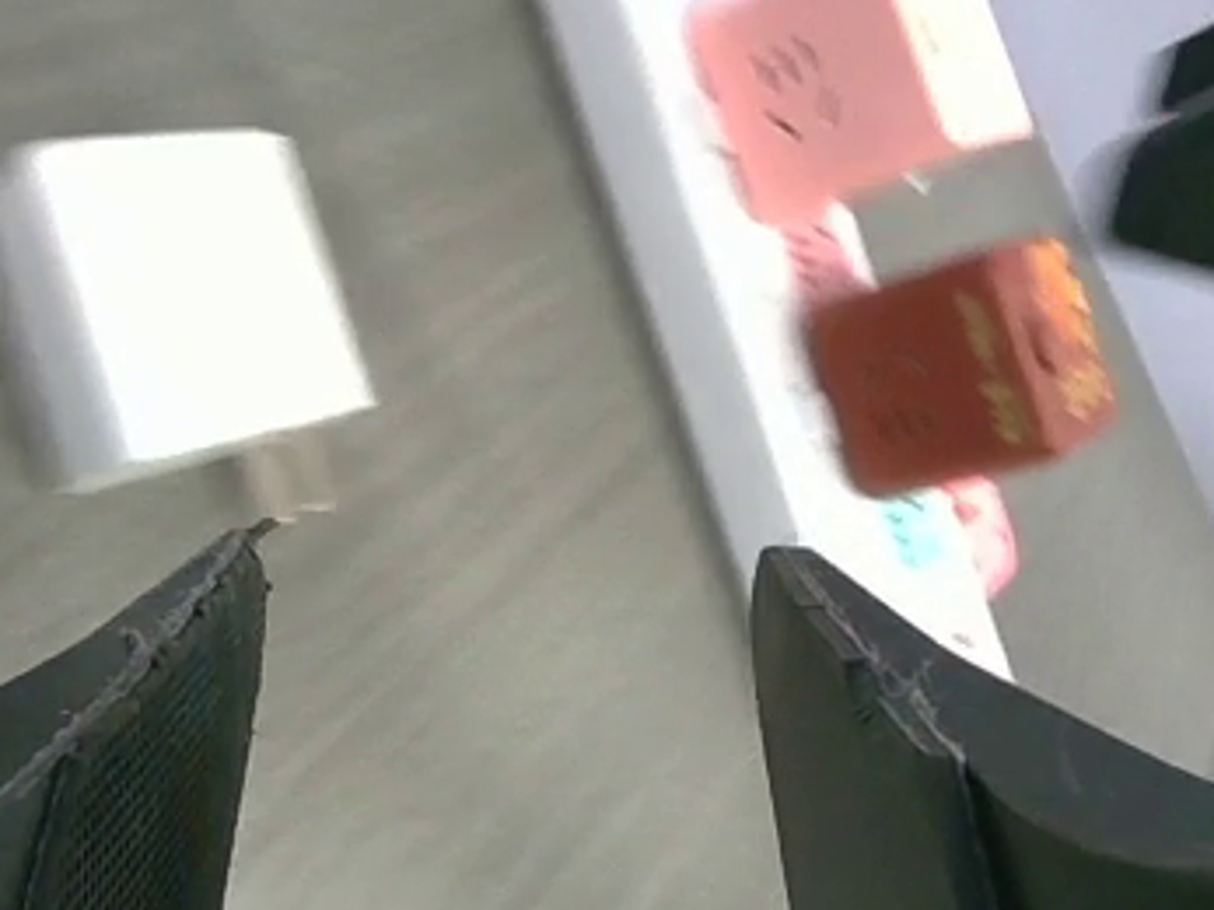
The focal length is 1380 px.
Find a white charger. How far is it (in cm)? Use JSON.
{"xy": [162, 278], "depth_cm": 23.7}
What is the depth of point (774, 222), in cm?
37.5
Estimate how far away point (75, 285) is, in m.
0.227
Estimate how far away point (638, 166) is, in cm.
37.0
